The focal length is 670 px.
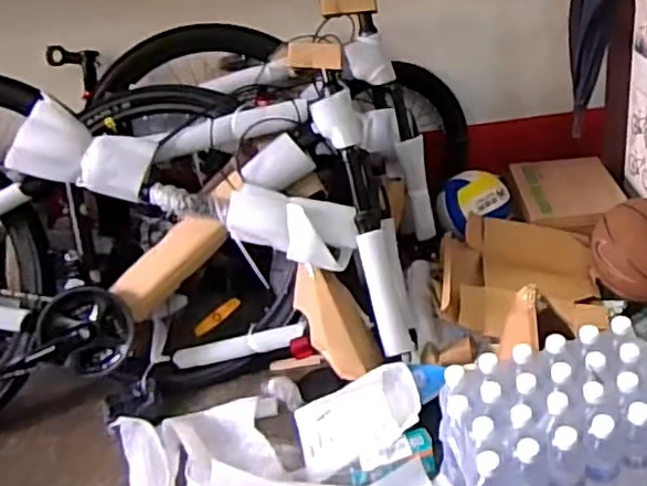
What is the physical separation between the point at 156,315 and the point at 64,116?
1.431 ft

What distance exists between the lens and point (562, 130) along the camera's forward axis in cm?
177.2

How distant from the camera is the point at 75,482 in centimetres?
139.6

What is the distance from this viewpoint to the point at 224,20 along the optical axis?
1728 mm

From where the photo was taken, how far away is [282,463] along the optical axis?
1232mm

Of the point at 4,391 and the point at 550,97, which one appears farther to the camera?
the point at 550,97

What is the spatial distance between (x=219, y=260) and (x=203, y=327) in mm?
255

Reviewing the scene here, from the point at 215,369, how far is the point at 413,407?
444mm

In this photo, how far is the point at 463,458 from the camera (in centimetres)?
101.8

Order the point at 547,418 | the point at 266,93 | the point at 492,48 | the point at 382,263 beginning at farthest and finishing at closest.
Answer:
the point at 492,48, the point at 266,93, the point at 382,263, the point at 547,418

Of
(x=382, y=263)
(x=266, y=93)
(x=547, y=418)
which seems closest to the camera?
(x=547, y=418)

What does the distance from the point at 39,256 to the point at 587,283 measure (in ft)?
3.826

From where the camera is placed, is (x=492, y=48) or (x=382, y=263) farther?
(x=492, y=48)

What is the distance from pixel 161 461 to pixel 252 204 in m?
0.488

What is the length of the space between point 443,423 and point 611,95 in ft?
3.516

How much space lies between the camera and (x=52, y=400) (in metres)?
1.496

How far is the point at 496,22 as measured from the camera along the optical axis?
6.113 ft

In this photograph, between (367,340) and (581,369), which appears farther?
(367,340)

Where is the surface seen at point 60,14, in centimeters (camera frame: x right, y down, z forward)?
(-63.4, -57.1, 177.4)

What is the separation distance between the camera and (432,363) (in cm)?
139.3

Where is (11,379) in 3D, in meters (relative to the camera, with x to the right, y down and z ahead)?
(-0.588, 0.259, 1.471)

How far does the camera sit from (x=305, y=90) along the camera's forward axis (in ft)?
5.208

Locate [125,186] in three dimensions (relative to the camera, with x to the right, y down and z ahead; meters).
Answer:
(-0.387, -0.121, 1.454)
